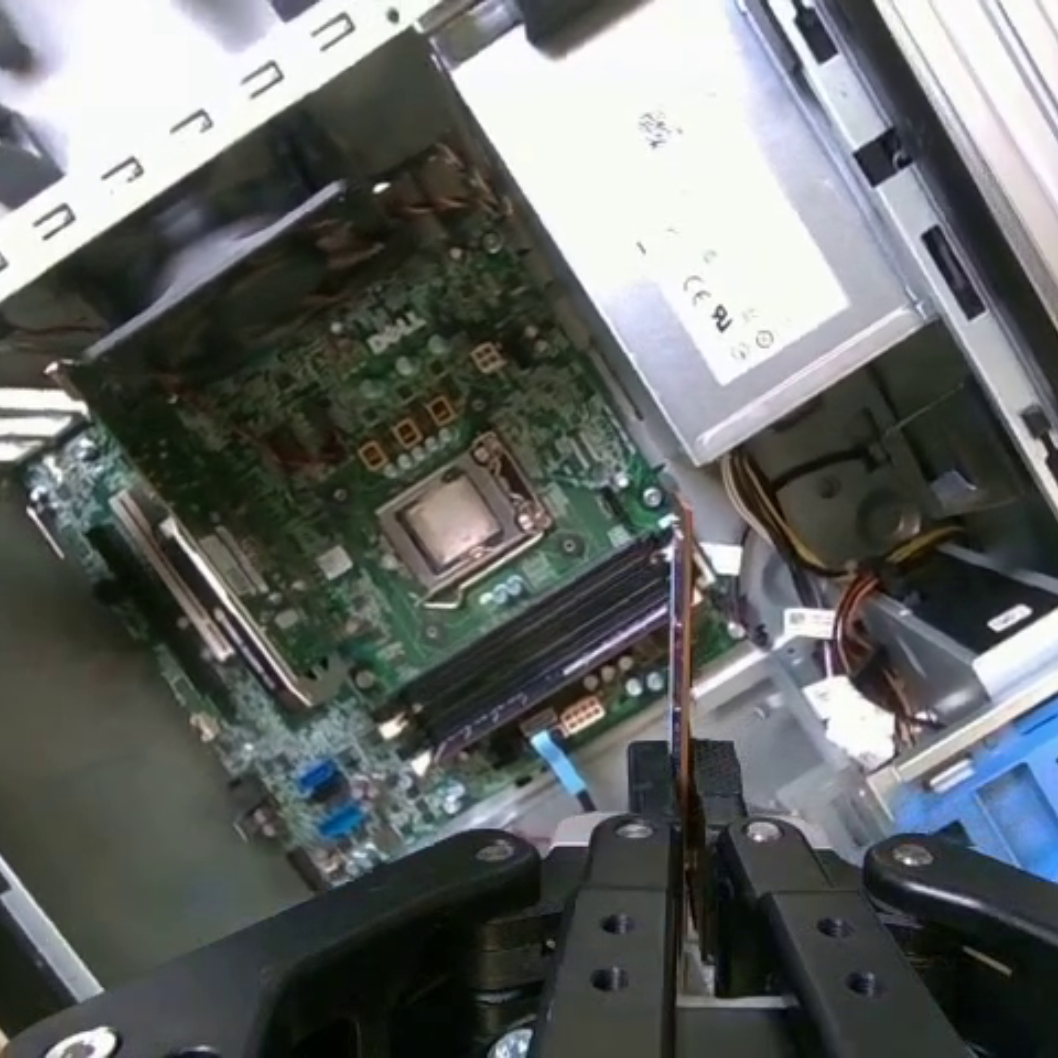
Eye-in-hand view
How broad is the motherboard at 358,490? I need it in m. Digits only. 0.24
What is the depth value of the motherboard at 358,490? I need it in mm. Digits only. 394
